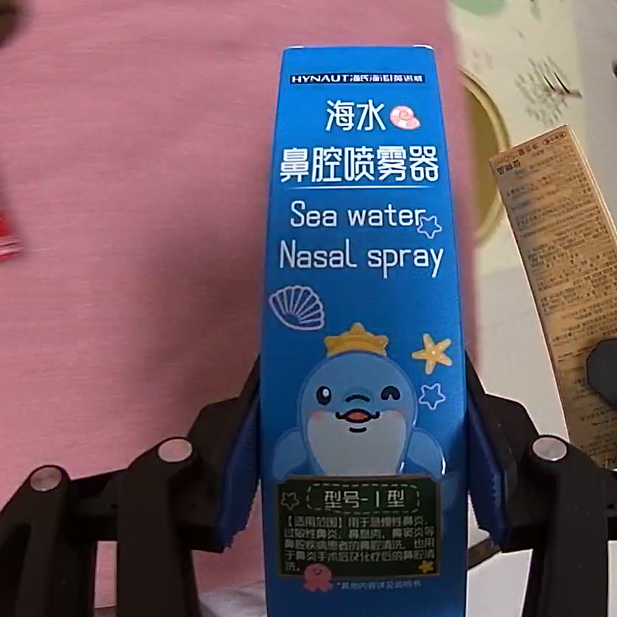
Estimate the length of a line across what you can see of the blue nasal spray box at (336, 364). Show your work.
Actual span: about 4.4 cm
Edges: (260, 364), (466, 366)
Span in the image = sqrt((466 - 260)^2 + (366 - 364)^2) = 206 px
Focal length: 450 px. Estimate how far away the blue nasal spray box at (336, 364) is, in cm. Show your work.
Distance = focal length * actual span / span in the image = 450 * 4.4 / 206 = 9.6 cm
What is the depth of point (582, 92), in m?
1.10
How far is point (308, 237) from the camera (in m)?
0.10
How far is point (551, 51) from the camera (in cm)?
102.9
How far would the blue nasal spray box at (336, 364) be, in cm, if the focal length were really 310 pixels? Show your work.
Distance = focal length * actual span / span in the image = 310 * 4.4 / 206 = 6.6 cm
